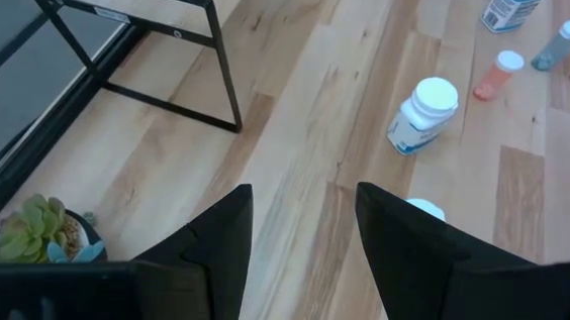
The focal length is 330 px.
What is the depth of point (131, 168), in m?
0.375
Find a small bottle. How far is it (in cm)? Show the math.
Location: (509, 62)
Endpoints: (475, 96), (517, 53)
Size in pixels = √((517 − 475)² + (96 − 53)²) = 60 px
Physical size ≈ 6.6 cm
Depth = focal length × physical size ÷ size in pixels = 330 × 6.6 ÷ 60 = 36.3 cm
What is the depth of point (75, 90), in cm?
41.1
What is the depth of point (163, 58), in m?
0.454
